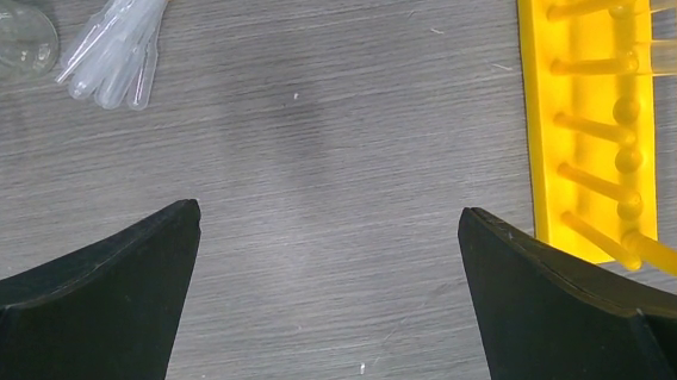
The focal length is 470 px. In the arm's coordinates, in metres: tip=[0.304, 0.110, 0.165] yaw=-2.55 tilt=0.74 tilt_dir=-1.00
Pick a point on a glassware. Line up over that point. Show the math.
Glassware: at (4, 39)
Going straight down, the gripper lands at: (327, 157)
Offset right in the picture ≈ -0.164 m
Offset up in the picture ≈ 0.067 m
Picture right, in the arm's axes = (cos(yaw), sin(yaw)) = (cos(-2.55), sin(-2.55)) = (-0.830, -0.558)
Picture up, in the arm's axes = (-sin(yaw), cos(yaw)) = (0.558, -0.830)
Move = offset right × picture right + offset up × picture up = -0.164 × (-0.830, -0.558) + 0.067 × (0.558, -0.830) = (0.174, 0.036) m
Goal = tip + move = (0.304, 0.110) + (0.174, 0.036) = (0.478, 0.146) m
Distance to move = √(0.174² + 0.036²) = 0.178 m
Lined up before the move (within 0.02 m)? 0.178 ≥ 0.02, so no
